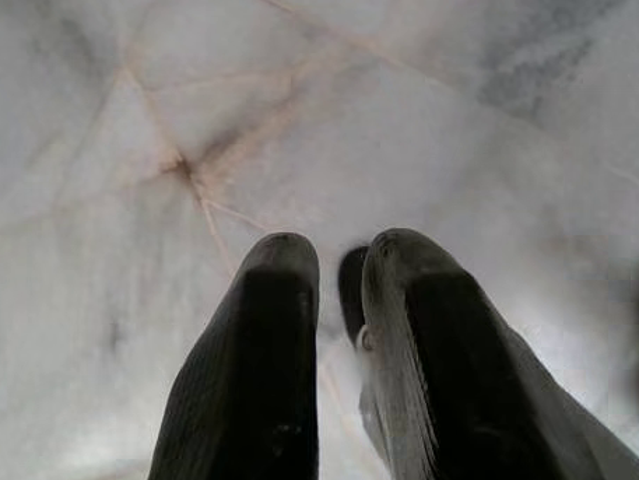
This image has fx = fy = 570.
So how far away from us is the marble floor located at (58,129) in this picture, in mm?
About 671 mm
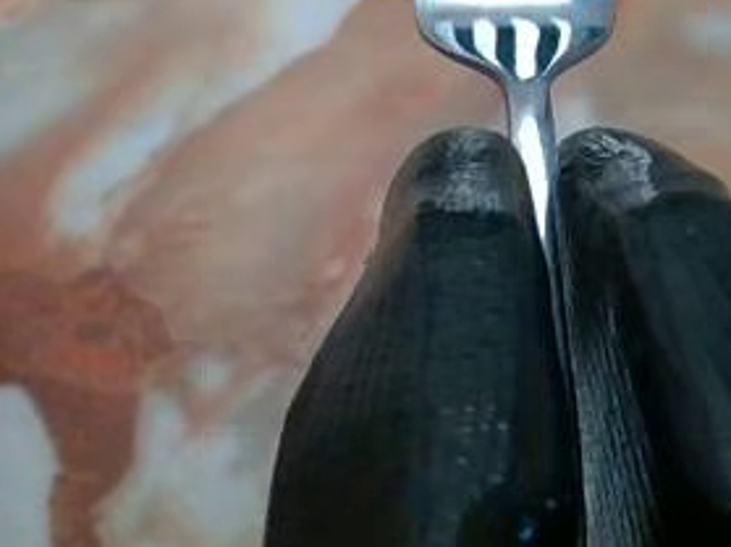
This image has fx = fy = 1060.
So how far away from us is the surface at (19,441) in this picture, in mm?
About 138 mm
